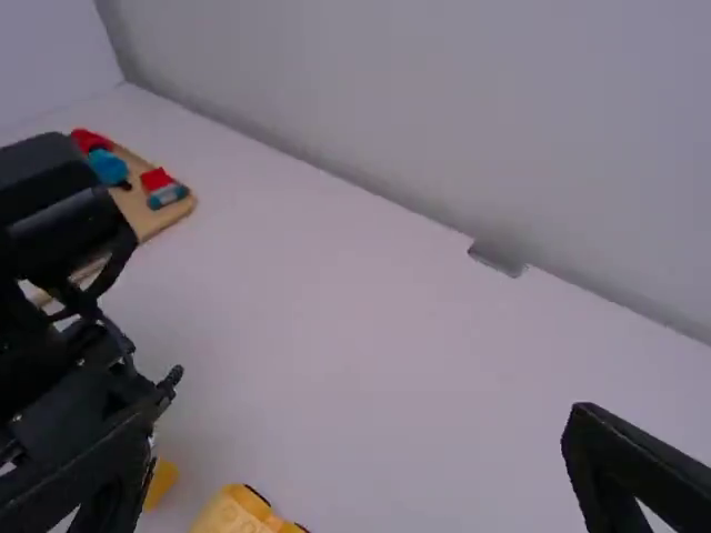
**Question:** How much farther than point x=534, y=219 is point x=274, y=91 from the camera in m? Answer in JSON.
**Answer:** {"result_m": 0.128}

**Question:** From the camera, how far is point x=126, y=349 in m? Answer in JSON.
**Answer:** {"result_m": 0.279}

**Question:** Depth of point x=379, y=43 from the viewer in m? Answer in JSON.
**Answer:** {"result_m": 0.485}

**Question:** Find the depth of point x=371, y=365. (in m) Answer in JSON.
**Answer:** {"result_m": 0.412}

